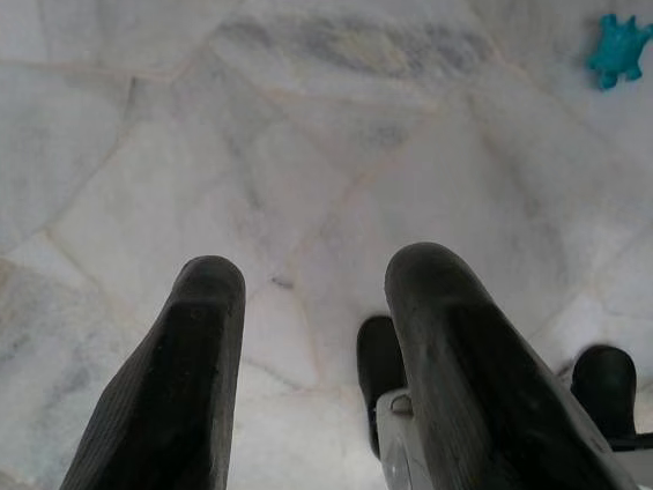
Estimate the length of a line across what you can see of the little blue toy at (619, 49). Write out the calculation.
Real span ≈ 8.1 cm
Endpoints: (609, 88), (626, 23)
Apparent span = √((626 − 609)² + (88 − 23)²) = 67 px
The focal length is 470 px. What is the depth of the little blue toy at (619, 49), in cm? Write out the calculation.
Distance from the camera = focal length × real span ÷ apparent span = 470 × 8.1 ÷ 67 = 56.8 cm
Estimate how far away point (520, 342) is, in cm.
7.1
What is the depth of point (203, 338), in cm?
6.7
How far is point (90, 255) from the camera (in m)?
0.694
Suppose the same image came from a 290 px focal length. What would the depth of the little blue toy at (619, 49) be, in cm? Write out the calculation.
Distance from the camera = focal length × real span ÷ apparent span = 290 × 8.1 ÷ 67 = 35.1 cm
